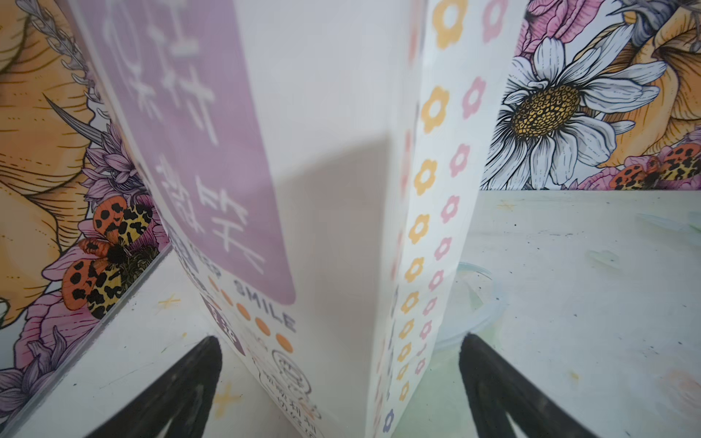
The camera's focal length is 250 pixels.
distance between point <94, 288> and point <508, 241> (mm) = 552
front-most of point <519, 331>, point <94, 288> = point <519, 331>
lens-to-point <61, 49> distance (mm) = 271
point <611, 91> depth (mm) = 402
